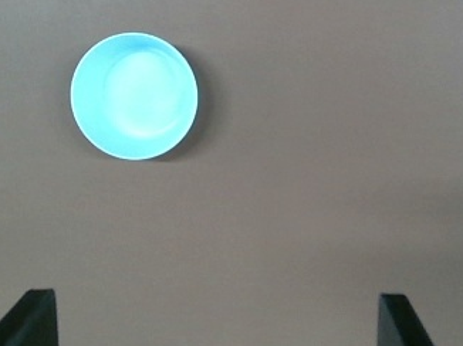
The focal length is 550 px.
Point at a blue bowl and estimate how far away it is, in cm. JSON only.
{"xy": [134, 92], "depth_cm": 55.6}
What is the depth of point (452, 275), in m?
0.57
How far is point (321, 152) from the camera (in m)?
0.56
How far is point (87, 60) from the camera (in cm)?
52.4
